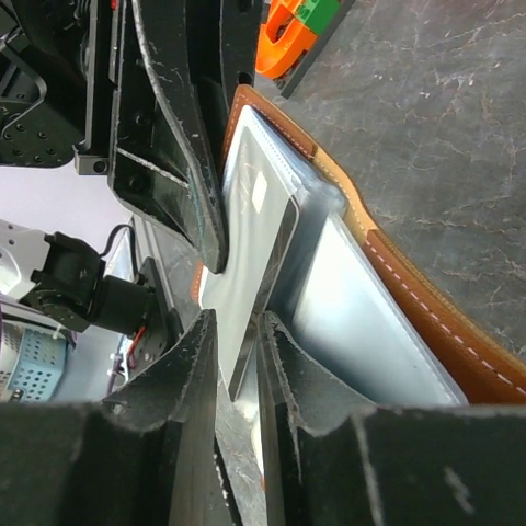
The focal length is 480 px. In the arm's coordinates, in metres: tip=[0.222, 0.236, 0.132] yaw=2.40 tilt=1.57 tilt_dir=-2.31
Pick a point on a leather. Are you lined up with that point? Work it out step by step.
Leather: at (473, 355)
Where the gripper would land if lowered straight down: (468, 405)
Error right in the image ≈ 0.063 m
Error up in the image ≈ -0.036 m (measured in the arm's xy plane; from this camera angle, the point appears above the landing spot)
Image right, in the arm's axes = (cos(yaw), sin(yaw)) = (cos(2.40), sin(2.40)) = (-0.737, 0.675)
Image up, in the arm's axes = (-sin(yaw), cos(yaw)) = (-0.675, -0.737)
Move = error right × image right + error up × image up = 0.063 × (-0.737, 0.675) + (-0.036) × (-0.675, -0.737) = (-0.022, 0.069) m
New position = tip + move = (0.222, 0.236) + (-0.022, 0.069) = (0.200, 0.305) m
Length of the move = √((-0.022)² + 0.069²) = 0.072 m
Lined up (within 0.02 m)? 0.072 ≥ 0.02, so no
